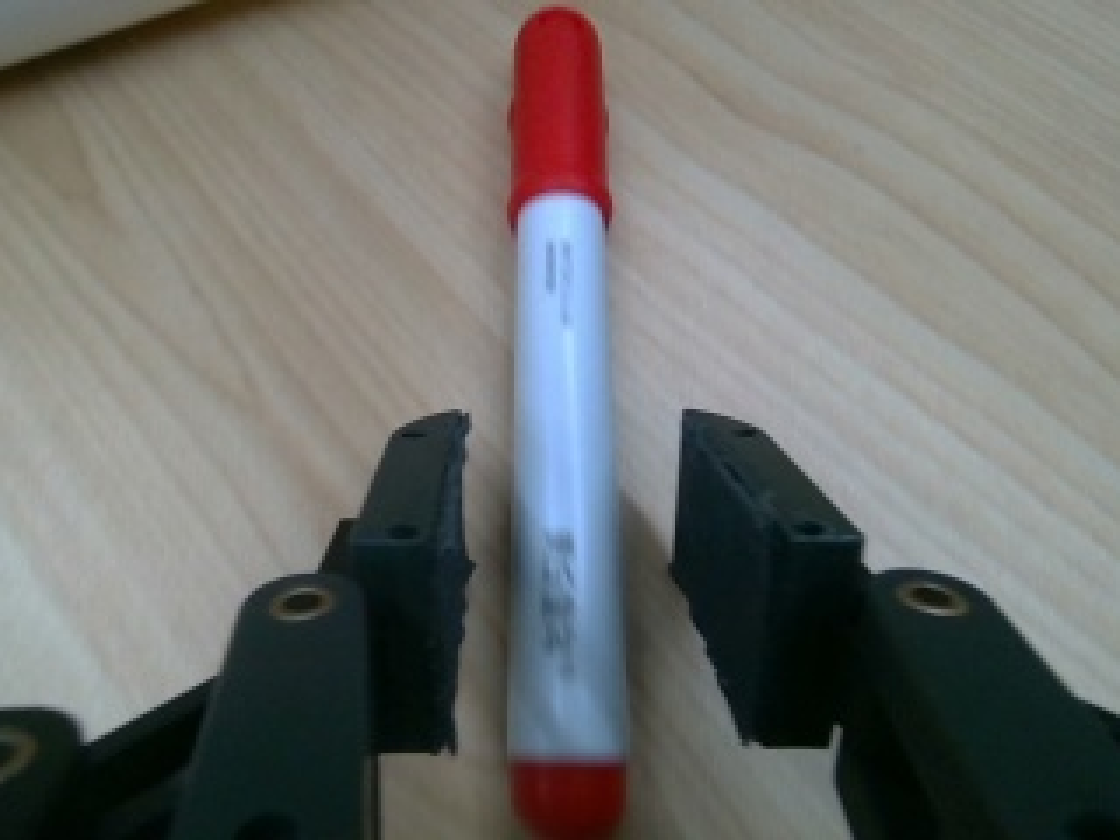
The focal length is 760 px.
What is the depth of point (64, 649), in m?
0.104
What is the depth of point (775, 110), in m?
0.150
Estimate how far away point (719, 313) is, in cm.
13.0
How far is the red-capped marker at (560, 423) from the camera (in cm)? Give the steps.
Real size ≈ 1.2 cm
Edges: (516, 423), (610, 423)
Apparent size = 610 − 516 = 94 px
Distance from the camera = focal length × real size ÷ apparent size = 760 × 1.2 ÷ 94 = 9.7 cm
